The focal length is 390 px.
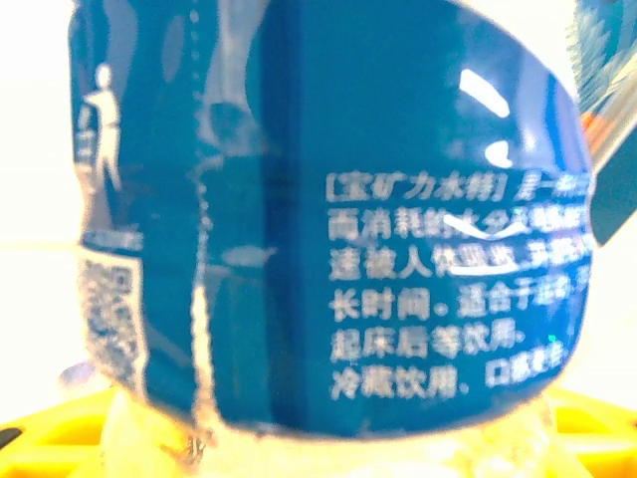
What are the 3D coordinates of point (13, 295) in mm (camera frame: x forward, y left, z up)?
(462, 365, -68)

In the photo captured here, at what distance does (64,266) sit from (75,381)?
7.08 inches

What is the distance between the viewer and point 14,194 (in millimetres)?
473

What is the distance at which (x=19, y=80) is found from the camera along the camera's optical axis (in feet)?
1.33

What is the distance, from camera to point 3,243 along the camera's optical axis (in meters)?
0.51

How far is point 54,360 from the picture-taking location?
0.41 meters

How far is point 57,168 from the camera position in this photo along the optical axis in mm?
469

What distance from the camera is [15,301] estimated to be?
17.97 inches

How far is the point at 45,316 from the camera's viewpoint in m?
0.45

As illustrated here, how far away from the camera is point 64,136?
1.475ft

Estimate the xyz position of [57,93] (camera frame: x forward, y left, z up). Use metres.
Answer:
(0.421, 0.284, 0.158)

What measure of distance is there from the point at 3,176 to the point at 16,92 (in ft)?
0.35

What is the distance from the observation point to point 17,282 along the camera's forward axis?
0.48 meters

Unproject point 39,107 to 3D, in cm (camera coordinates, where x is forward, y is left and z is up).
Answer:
(42.3, 30.6, 14.3)
